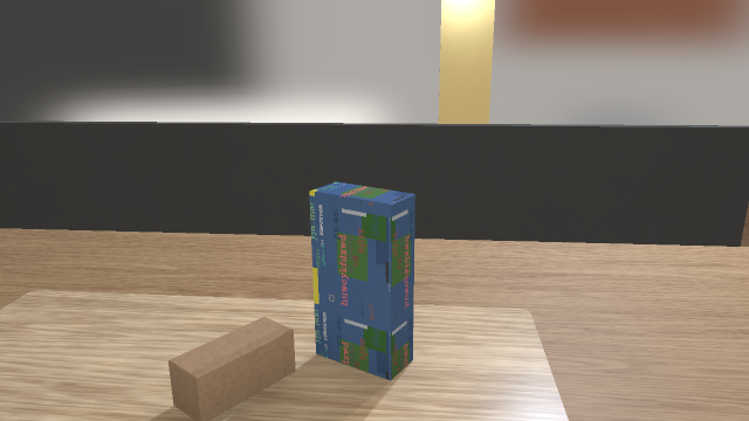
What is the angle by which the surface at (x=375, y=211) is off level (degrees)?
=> 90
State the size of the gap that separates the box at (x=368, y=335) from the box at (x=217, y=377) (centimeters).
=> 3.0
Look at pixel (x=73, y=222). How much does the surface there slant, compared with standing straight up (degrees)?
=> 0
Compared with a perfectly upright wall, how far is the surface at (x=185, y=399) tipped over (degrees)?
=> 0
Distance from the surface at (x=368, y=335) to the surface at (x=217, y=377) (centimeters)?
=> 12.1
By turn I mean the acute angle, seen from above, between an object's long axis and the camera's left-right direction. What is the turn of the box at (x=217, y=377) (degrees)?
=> 50
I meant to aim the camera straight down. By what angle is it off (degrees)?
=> 73
